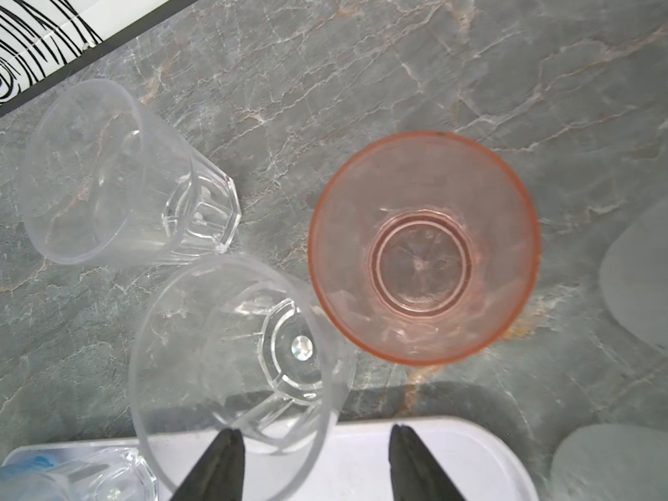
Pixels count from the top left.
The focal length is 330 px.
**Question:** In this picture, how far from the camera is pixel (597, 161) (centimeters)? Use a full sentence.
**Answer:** The distance from the camera to pixel (597, 161) is 16.7 centimeters.

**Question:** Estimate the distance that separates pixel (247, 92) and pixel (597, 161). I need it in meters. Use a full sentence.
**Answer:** A string stretched from pixel (247, 92) to pixel (597, 161) would measure 0.212 meters.

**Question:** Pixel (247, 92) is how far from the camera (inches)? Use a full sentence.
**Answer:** The distance from the camera to pixel (247, 92) is 9.2 inches.

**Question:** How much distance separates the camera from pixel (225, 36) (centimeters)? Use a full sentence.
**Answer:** The z-distance from the camera to pixel (225, 36) is 24.6 centimeters.

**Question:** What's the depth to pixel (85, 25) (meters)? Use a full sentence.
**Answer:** From the lens, pixel (85, 25) is about 0.305 meters away.

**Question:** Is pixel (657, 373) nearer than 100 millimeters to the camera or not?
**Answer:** no

